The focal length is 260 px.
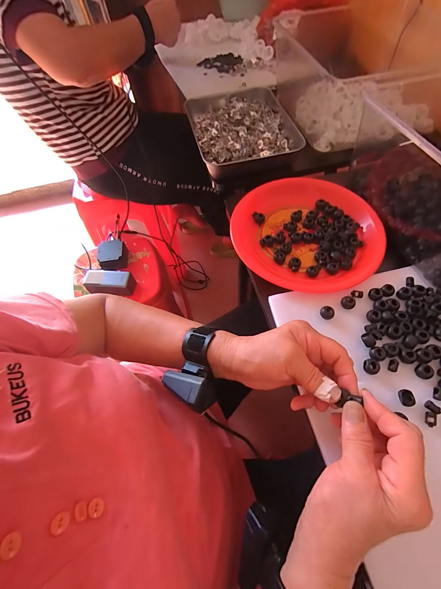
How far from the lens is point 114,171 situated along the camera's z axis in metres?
0.779

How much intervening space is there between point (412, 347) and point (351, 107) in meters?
0.515

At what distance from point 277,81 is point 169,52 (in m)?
0.359

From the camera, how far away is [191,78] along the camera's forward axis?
2.367ft

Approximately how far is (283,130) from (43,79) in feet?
1.805

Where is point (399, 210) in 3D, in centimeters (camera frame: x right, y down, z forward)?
(27.4, -12.9, 39.8)

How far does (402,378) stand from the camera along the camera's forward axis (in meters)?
0.303

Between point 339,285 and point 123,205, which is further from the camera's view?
point 123,205

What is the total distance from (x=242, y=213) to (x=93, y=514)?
16.00 inches

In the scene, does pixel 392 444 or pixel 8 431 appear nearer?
pixel 8 431

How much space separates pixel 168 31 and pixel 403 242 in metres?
0.776

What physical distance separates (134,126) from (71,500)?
2.954 feet

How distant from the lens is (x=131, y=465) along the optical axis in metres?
0.225

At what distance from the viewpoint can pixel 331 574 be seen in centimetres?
19.3

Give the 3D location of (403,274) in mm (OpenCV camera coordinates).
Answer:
(259, -28, 369)

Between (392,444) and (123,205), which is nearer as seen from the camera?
(392,444)

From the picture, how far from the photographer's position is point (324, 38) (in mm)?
674

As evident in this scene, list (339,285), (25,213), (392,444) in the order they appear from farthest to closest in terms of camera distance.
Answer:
1. (25,213)
2. (339,285)
3. (392,444)

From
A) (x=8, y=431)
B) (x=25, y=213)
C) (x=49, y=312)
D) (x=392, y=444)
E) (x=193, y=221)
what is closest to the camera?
(x=8, y=431)

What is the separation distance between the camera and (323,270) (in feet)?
1.275

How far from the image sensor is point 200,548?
243 mm

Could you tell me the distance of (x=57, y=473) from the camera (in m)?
0.189

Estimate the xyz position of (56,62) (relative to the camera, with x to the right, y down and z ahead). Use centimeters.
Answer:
(-33.7, -47.5, 53.3)
